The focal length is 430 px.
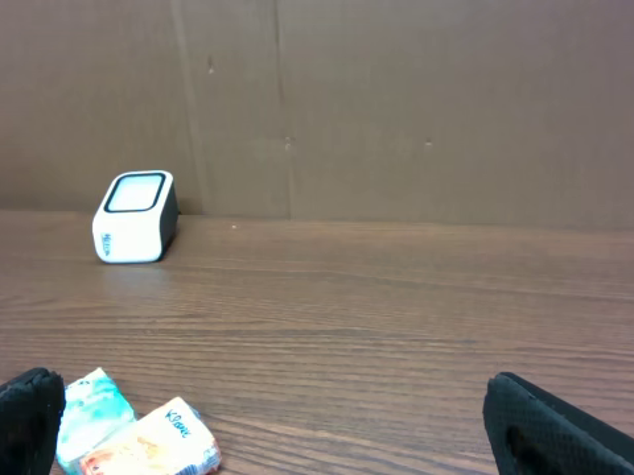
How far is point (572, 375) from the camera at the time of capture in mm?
351

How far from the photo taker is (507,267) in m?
0.502

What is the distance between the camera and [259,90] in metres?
0.582

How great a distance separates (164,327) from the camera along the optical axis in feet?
1.366

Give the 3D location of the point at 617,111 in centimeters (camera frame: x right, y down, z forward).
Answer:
(34.3, -14.5, 51.7)

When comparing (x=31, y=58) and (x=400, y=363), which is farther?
(x=31, y=58)

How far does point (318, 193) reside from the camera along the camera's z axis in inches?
24.93

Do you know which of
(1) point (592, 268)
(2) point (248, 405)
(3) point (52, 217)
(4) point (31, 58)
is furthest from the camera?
(3) point (52, 217)

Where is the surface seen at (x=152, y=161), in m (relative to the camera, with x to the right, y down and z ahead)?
(-0.264, -0.122, 0.666)

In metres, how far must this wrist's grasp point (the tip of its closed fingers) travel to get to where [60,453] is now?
0.253

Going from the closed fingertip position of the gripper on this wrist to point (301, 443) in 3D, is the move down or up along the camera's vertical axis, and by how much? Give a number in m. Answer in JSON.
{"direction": "down", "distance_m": 0.109}

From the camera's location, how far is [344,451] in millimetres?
291

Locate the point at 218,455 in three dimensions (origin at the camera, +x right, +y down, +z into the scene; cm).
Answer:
(-6.3, 14.0, 26.9)

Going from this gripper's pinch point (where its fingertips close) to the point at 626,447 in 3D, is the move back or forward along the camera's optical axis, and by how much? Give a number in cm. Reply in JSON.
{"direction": "back", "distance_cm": 2.7}

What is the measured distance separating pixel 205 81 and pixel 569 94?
45.9 centimetres

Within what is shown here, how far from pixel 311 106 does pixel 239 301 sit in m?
0.285

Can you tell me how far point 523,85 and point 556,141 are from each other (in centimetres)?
8.2

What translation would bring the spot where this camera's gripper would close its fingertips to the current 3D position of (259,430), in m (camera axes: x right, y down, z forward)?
(-0.034, 0.105, 0.212)

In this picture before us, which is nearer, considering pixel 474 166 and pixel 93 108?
pixel 474 166

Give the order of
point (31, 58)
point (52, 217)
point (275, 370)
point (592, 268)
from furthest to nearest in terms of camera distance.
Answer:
point (52, 217) > point (31, 58) > point (592, 268) > point (275, 370)

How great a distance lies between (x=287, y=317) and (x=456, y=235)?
27.5 centimetres

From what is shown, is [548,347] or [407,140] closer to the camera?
[548,347]

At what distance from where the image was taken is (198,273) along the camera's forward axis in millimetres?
513

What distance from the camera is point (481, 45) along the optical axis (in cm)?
51.1

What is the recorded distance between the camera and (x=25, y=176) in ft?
2.411

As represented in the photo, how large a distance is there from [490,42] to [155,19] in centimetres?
43.2

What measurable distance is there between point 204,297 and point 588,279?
410mm
